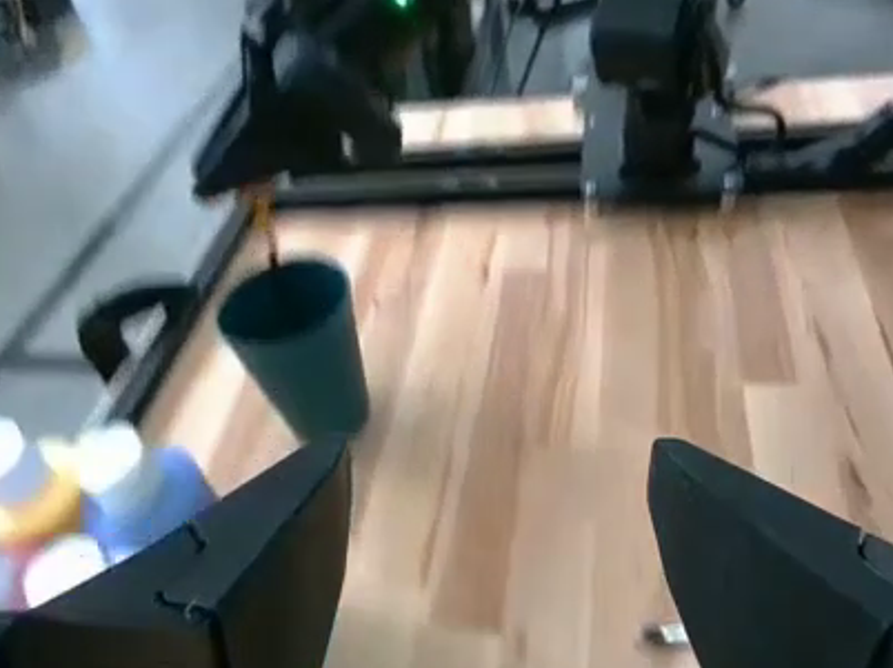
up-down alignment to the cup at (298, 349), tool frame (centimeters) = down by 7.7
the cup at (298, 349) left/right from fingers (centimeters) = left by 8.9
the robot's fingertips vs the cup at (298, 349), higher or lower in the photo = lower
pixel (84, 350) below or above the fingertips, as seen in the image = above
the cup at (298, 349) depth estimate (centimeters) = 39.8
